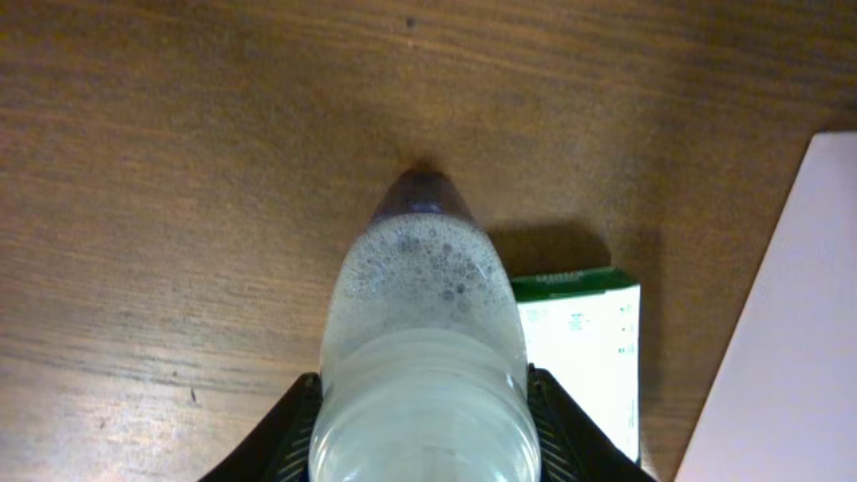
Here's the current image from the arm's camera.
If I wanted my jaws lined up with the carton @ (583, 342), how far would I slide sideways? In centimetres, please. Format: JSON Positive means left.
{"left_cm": -6.1}

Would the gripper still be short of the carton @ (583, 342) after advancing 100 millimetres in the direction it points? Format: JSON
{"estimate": false}

